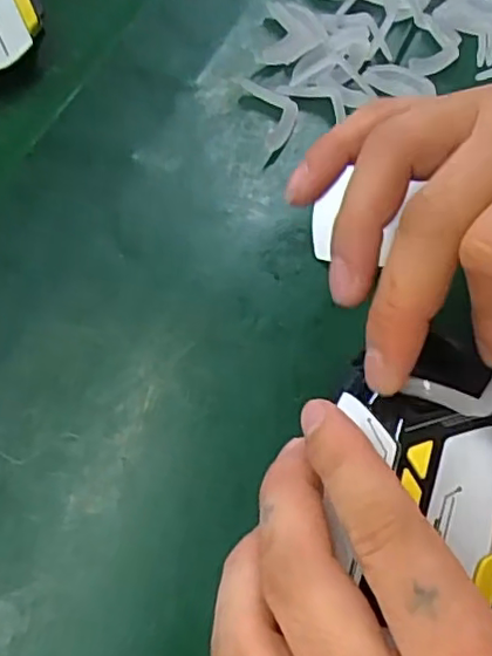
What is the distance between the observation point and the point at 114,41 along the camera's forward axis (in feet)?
1.165

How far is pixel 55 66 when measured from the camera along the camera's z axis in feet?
1.156

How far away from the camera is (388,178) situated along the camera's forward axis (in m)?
0.209

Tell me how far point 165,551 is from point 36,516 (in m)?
0.045

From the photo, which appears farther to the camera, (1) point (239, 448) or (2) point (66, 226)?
(2) point (66, 226)

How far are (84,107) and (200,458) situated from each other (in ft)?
0.602

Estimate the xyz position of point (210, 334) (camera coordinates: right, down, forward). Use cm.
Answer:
(-1.4, 0.2, 27.8)

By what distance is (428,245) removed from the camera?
19.7cm

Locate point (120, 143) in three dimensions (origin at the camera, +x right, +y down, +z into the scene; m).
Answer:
(-0.060, -0.088, 0.324)

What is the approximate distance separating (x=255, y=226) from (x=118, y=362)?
0.284 ft

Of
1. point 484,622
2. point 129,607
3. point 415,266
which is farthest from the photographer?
point 129,607

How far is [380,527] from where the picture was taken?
0.594 feet

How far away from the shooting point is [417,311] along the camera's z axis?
20.3 cm

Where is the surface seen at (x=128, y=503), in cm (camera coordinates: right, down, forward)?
(-4.0, 6.0, 24.3)

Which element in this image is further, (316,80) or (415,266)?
(316,80)

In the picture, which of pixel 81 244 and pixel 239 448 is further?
pixel 81 244

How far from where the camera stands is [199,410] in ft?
0.850

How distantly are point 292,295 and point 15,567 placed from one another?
0.465 feet

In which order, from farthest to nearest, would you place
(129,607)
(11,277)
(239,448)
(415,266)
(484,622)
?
(11,277)
(239,448)
(129,607)
(415,266)
(484,622)

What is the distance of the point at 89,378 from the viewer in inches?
10.42

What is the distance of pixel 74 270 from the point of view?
0.289 meters

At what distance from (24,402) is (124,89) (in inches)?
6.60

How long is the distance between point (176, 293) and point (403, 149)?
0.119 metres
